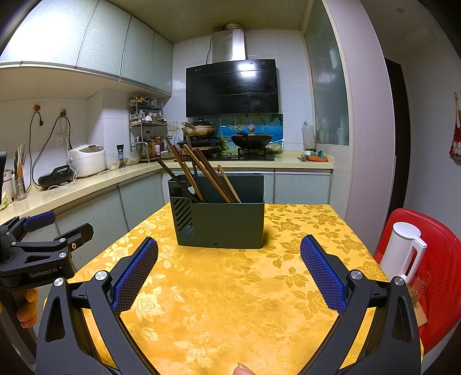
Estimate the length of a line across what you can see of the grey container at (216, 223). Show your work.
Physical size ≈ 20.4 cm
Edge pixels: (172, 211), (264, 211)
Size in the image = 264 - 172 = 92 px
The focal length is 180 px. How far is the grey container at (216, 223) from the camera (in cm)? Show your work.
Depth = focal length · physical size / size in the image = 180 · 20.4 / 92 = 39.9 cm
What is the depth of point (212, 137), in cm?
141.7
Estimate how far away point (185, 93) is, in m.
1.472
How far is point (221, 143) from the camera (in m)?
1.664
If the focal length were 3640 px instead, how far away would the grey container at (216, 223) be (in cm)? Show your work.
Depth = focal length · physical size / size in the image = 3640 · 20.4 / 92 = 807.1 cm
